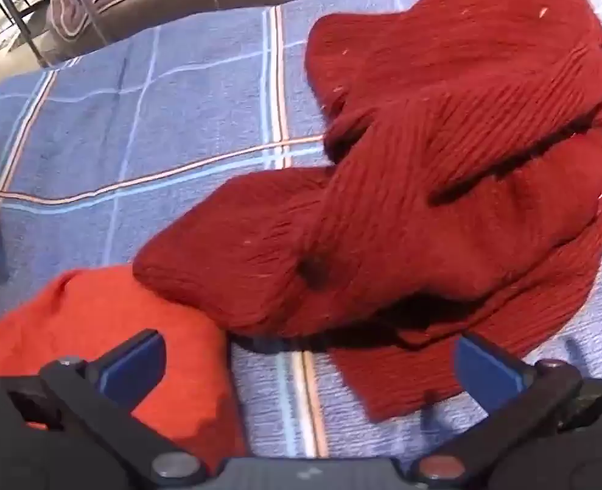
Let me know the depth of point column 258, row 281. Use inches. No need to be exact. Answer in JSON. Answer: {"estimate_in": 10}
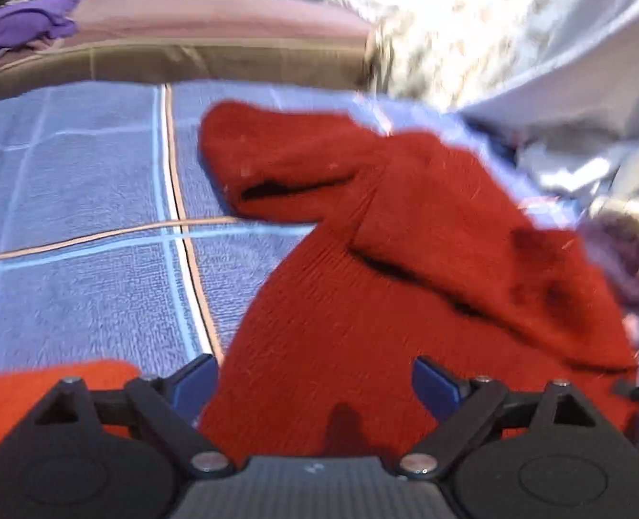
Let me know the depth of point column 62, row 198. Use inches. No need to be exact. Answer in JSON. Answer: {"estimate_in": 10}
